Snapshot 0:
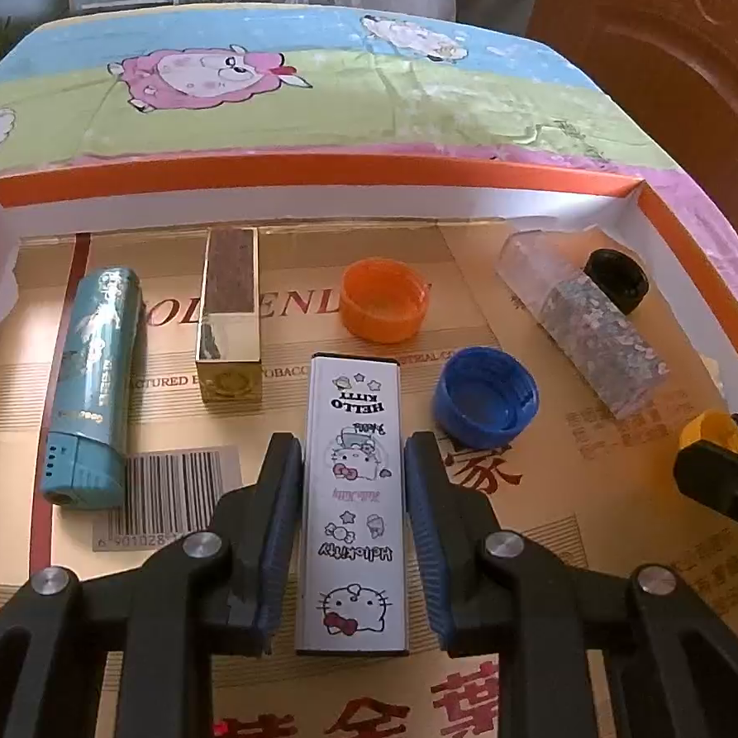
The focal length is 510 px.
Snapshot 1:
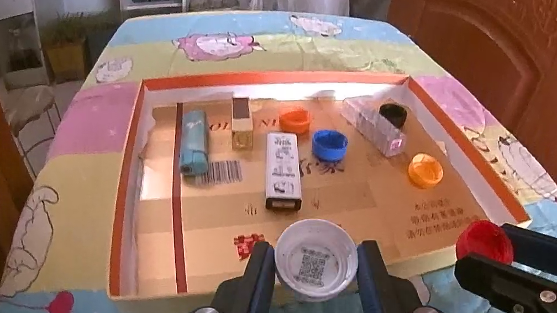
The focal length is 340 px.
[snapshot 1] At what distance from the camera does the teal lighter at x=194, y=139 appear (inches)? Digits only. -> 10.3
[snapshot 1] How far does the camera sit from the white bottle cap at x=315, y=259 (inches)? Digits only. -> 4.9
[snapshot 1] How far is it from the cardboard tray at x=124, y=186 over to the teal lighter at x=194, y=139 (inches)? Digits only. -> 2.9
